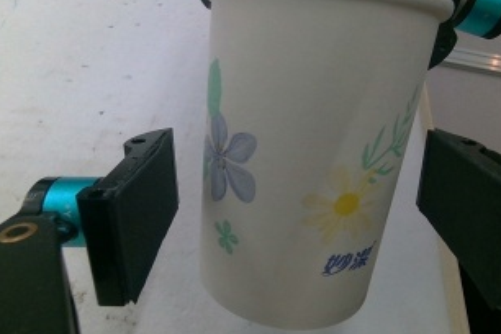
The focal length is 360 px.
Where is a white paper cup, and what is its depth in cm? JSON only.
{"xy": [321, 40], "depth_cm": 6.3}
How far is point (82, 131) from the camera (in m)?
0.21
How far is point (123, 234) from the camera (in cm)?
7.0
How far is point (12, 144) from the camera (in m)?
0.20
